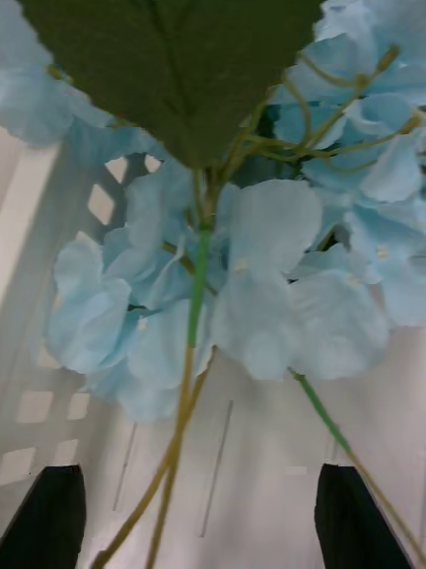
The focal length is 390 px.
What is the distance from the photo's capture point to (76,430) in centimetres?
20.4

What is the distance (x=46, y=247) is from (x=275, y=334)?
0.099 metres

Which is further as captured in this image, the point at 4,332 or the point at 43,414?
the point at 43,414

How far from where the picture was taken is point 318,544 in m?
0.200

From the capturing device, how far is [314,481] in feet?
0.685

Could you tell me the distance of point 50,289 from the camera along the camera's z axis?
16.4 cm

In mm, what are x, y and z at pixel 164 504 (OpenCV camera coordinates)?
(-27, 121, 210)

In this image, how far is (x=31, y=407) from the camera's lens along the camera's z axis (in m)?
0.166

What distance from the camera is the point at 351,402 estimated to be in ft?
0.712

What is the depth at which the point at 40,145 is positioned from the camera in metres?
0.155

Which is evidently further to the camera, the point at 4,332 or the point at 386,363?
the point at 386,363

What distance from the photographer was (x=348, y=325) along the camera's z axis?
133 millimetres

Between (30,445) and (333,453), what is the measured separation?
0.506 ft

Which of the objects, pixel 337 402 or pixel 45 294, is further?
pixel 337 402

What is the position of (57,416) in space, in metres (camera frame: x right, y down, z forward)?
(-0.076, 0.065, 0.186)

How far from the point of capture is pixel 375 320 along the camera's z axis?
0.132 metres

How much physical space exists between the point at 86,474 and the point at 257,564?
104 mm

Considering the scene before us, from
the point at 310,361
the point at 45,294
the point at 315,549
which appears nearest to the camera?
the point at 310,361

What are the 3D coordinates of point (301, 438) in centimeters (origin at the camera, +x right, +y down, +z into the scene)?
(4.9, 8.5, 21.5)

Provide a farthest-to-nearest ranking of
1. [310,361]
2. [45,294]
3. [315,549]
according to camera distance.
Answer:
[315,549] > [45,294] > [310,361]

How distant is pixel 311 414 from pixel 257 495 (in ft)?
0.172

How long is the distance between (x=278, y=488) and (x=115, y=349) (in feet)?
0.410

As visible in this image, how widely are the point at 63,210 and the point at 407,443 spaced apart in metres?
0.210
